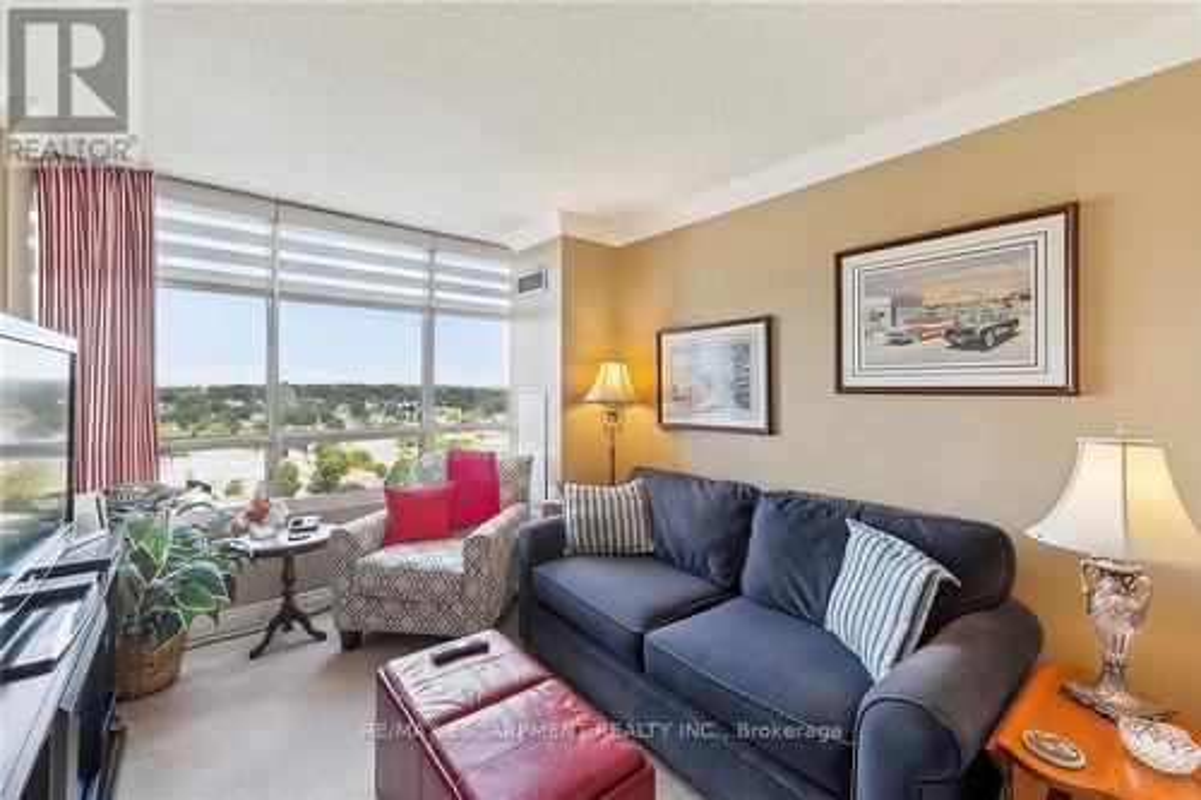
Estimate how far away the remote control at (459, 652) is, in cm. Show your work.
Edges: (430, 659), (490, 642)
True span across the line of sight ≈ 21.5 cm
Span in the image = √((490 - 430)² + (659 - 642)²) = 62 px
Focal length ≈ 530 px
Depth = focal length × true span / span in the image = 530 × 21.5 / 62 = 183.8 cm
